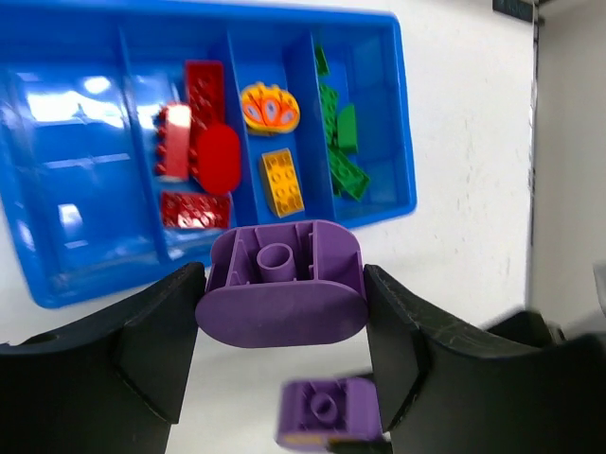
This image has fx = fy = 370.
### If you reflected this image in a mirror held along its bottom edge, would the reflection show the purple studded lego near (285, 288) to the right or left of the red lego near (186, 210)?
Right.

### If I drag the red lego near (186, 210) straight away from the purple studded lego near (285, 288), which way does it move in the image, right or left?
Left.

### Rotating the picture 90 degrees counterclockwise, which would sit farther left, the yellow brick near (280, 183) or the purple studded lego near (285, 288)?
The yellow brick.

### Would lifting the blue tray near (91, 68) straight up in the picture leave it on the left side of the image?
Yes.

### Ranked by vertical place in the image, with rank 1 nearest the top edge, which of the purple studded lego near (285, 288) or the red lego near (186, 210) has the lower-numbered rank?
The red lego.

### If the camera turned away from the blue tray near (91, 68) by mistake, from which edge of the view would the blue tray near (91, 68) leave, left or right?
Left.

